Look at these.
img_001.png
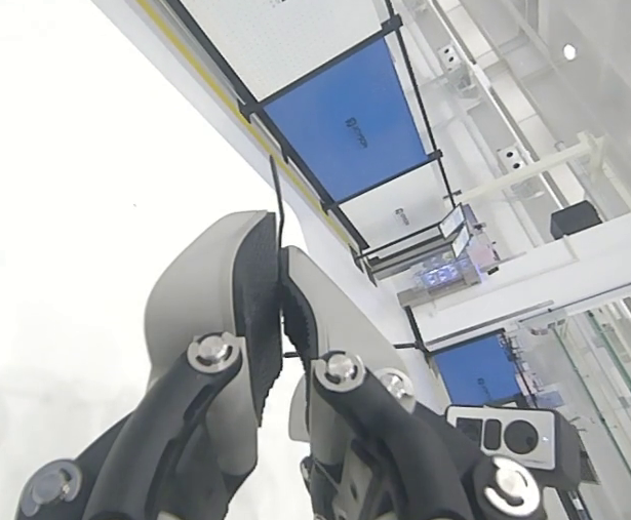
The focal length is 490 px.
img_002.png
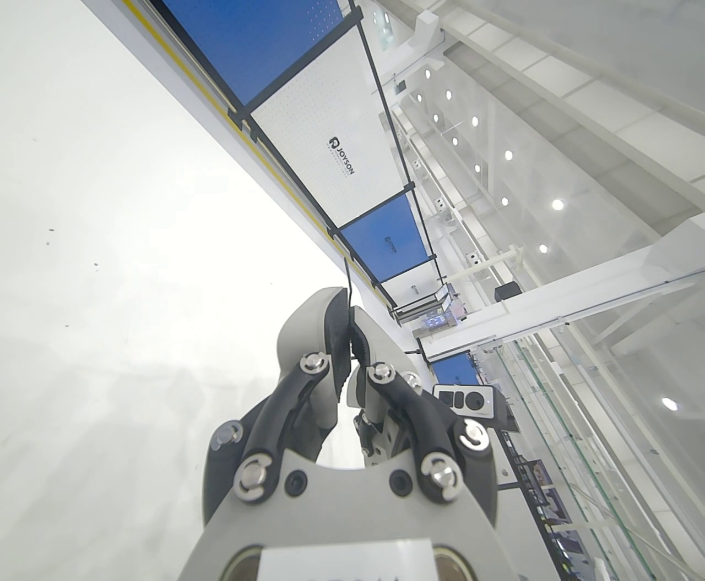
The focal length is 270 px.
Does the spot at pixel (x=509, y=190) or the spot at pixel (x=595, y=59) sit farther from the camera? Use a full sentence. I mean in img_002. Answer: As for the spot at pixel (x=509, y=190) and the spot at pixel (x=595, y=59), the farther away is the spot at pixel (x=509, y=190).
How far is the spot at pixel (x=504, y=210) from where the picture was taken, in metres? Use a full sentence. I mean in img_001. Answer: From the lens, the spot at pixel (x=504, y=210) is about 4.87 m away.
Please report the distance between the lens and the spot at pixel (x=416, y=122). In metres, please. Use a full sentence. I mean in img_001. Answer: Relative to the camera, the spot at pixel (x=416, y=122) sits at a depth of 3.08 m.
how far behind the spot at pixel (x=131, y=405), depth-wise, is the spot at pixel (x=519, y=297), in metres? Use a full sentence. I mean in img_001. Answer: The front-to-back separation from the spot at pixel (x=131, y=405) back to the spot at pixel (x=519, y=297) is 3.63 m.
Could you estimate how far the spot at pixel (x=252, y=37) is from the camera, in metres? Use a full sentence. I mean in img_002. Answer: Along the camera's viewing axis, the spot at pixel (x=252, y=37) is 1.54 m out.
